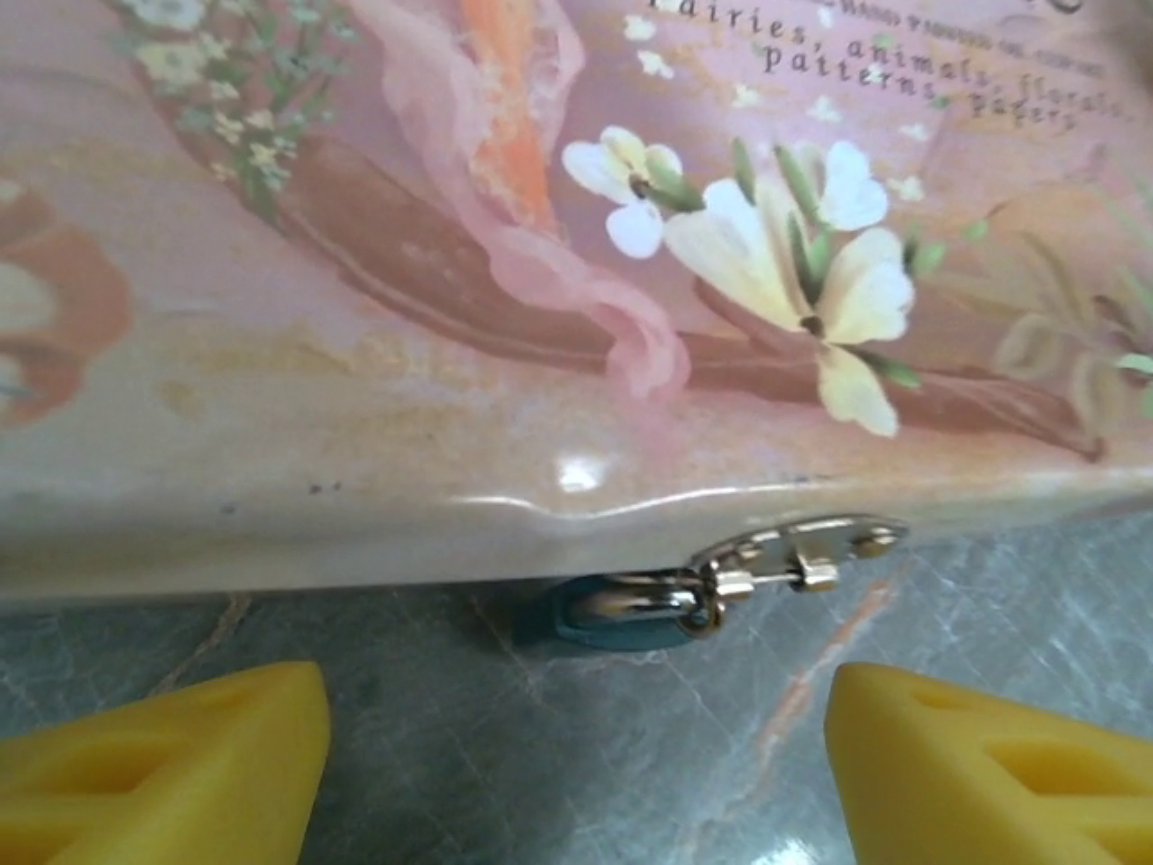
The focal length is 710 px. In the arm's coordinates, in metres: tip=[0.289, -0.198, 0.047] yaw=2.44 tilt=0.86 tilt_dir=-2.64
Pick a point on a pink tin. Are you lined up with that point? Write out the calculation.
Pink tin: at (363, 453)
Where the gripper would land if lowered straight down: (497, 692)
Gap right in the image ≈ -0.034 m
Gap up in the image ≈ 0.016 m
Image right, in the arm's axes = (cos(yaw), sin(yaw)) = (cos(2.44), sin(2.44)) = (-0.764, 0.645)
Image up, in the arm's axes = (-sin(yaw), cos(yaw)) = (-0.645, -0.764)
Move = gap right × image right + gap up × image up = -0.034 × (-0.764, 0.645) + 0.016 × (-0.645, -0.764) = (0.016, -0.034) m
Target = tip + move = (0.289, -0.198) + (0.016, -0.034) = (0.305, -0.232) m
Distance to move = √(0.016² + (-0.034)²) = 0.038 m
Lined up (within 0.02 m)? 0.038 ≥ 0.02, so no
